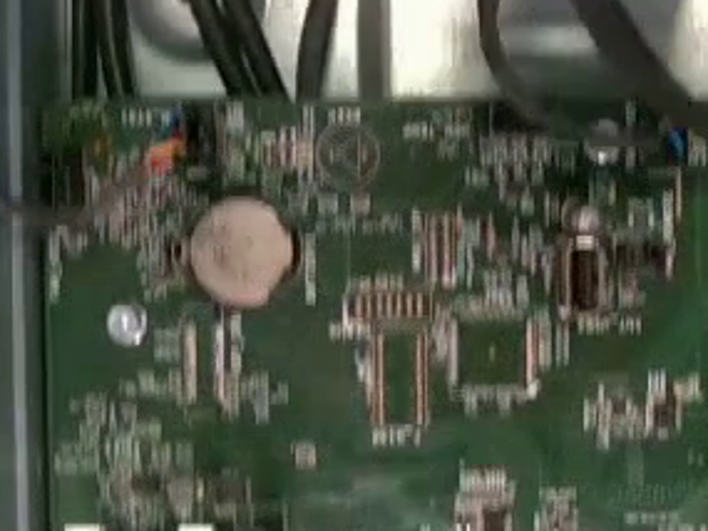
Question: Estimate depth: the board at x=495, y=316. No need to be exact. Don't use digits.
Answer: One hundred ninety-four millimetres.

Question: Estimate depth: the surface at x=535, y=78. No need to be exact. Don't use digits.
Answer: Two hundred five millimetres.

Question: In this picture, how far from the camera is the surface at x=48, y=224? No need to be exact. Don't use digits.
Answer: One hundred eighty-four millimetres.

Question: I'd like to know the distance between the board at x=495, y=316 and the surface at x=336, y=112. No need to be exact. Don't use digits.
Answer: Fifty-one millimetres.

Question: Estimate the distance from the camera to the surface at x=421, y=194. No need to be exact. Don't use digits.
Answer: One hundred ninety-five millimetres.

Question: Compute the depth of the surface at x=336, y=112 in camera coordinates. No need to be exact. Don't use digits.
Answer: One hundred ninety-six millimetres.

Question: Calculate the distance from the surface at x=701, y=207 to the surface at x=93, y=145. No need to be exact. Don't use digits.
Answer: One hundred twenty-one millimetres.

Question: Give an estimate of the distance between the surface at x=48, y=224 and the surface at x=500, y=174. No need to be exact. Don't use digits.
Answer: Eighty-five millimetres.

